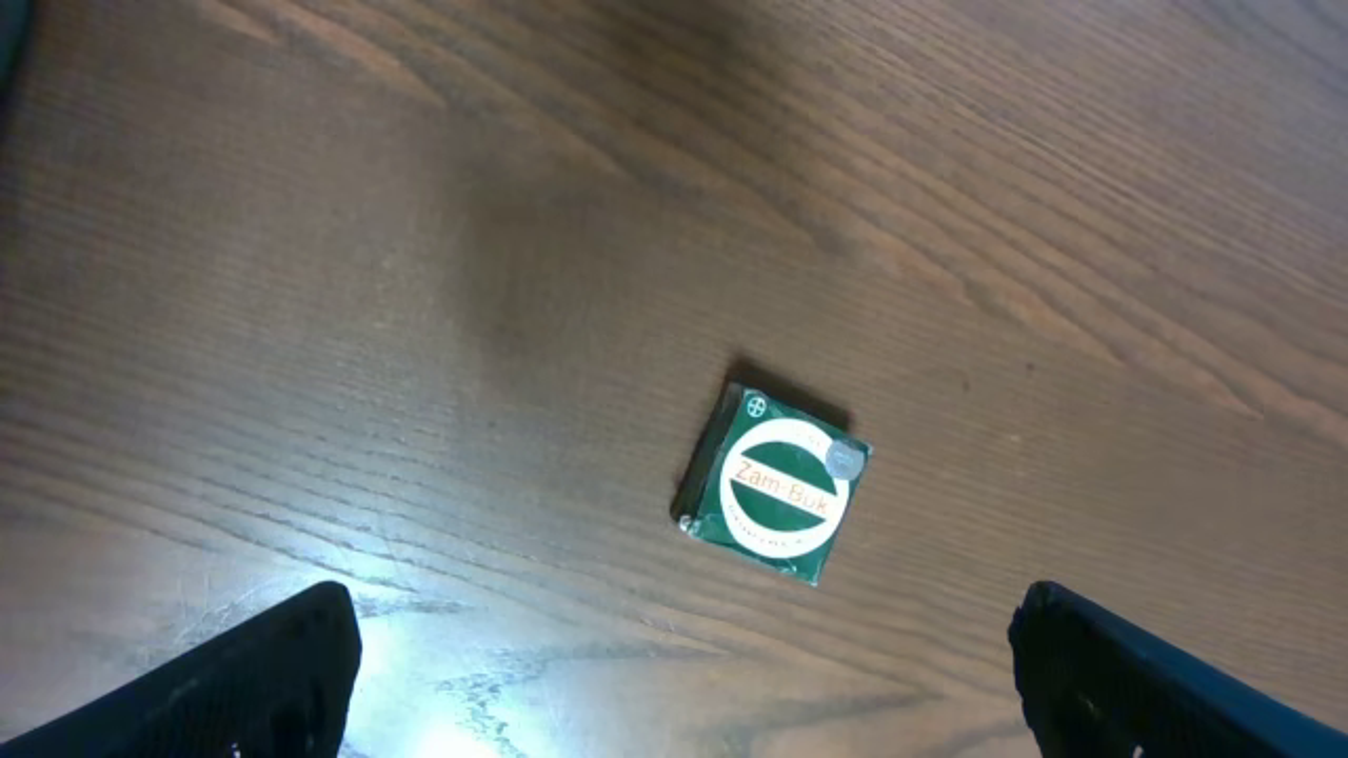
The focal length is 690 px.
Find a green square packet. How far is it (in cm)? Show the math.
Position in the image: (780, 464)
Edge pixels: (695, 451), (843, 513)
Size in the image = √((843 - 695)² + (513 - 451)²) = 160 px
Physical size ≈ 6.5 cm
Distance = focal length × physical size / size in the image = 690 × 6.5 / 160 = 28.0 cm
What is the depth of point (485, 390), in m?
0.261
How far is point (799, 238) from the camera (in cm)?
29.9
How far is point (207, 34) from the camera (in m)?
0.234
